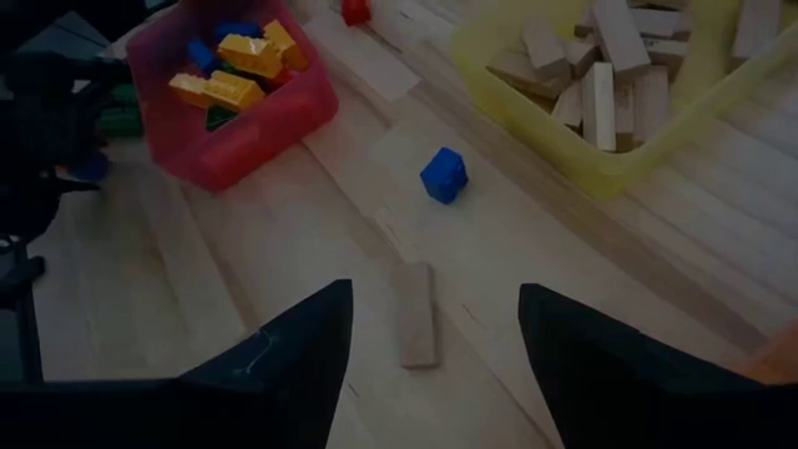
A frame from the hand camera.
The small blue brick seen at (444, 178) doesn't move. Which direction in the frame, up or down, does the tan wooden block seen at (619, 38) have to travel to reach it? Down.
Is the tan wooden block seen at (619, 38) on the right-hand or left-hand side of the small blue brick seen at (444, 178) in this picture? Right.
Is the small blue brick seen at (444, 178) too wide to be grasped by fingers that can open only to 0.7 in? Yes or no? Yes.
